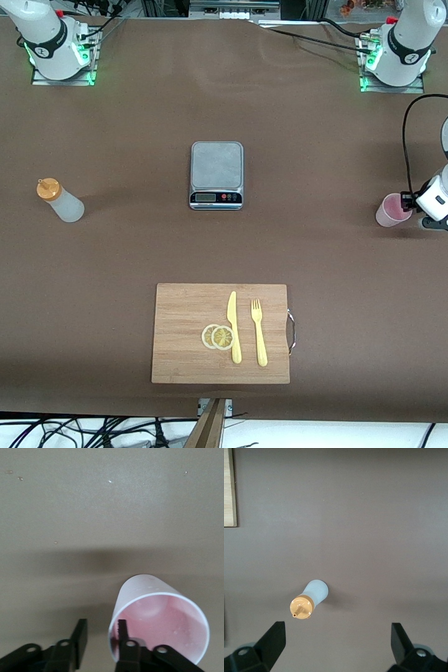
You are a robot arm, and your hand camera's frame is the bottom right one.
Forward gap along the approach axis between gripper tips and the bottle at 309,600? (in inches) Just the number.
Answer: 9.9
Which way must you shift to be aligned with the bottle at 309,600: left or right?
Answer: left
